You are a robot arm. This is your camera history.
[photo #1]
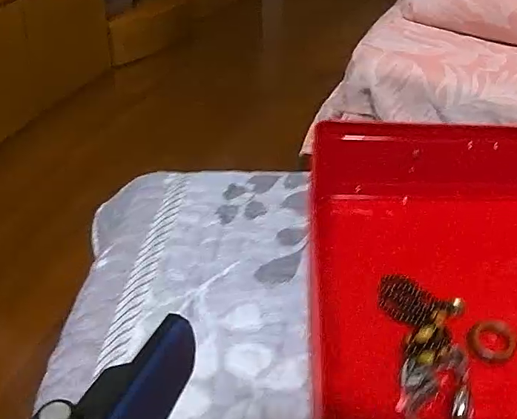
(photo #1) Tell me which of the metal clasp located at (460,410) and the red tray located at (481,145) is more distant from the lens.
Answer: The red tray.
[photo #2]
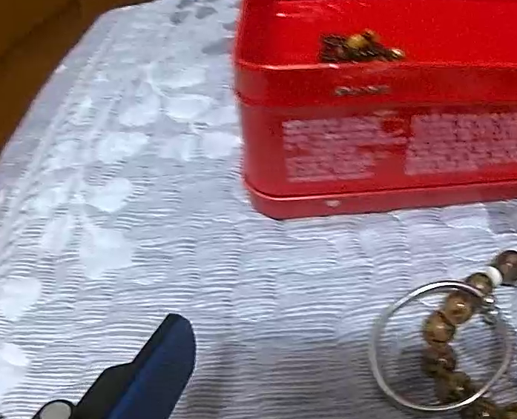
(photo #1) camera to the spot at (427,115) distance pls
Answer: 0.660 m.
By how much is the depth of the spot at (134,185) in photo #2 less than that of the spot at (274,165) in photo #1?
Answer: 1.023 m.
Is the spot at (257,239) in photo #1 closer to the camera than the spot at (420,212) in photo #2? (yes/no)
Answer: No.
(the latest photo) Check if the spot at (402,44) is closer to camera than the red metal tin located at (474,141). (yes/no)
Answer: No.
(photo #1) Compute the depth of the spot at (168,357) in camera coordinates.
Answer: 0.101 m.
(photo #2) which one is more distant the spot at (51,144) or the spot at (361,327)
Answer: The spot at (51,144).
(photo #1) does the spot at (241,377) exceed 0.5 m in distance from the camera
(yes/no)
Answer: No.
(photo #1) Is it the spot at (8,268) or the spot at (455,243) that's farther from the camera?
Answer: The spot at (8,268).
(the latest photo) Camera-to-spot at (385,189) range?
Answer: 0.168 m.
